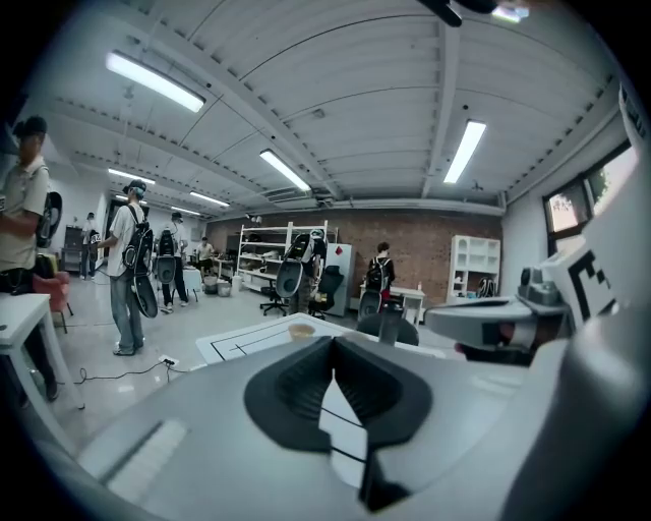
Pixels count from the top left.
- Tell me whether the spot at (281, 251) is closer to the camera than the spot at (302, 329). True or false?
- False
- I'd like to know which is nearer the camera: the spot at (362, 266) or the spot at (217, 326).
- Between the spot at (217, 326) and the spot at (362, 266), the nearer to the camera turns out to be the spot at (217, 326).
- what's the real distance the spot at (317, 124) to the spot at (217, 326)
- The spot at (217, 326) lies at a distance from the spot at (317, 124) of about 3.16 m.
